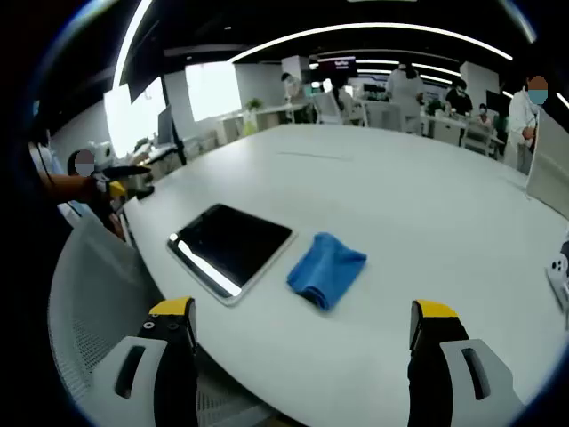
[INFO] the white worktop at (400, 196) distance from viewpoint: 36.7 cm.
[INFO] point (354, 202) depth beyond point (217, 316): 16.6 cm.
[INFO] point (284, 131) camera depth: 110.4 cm.
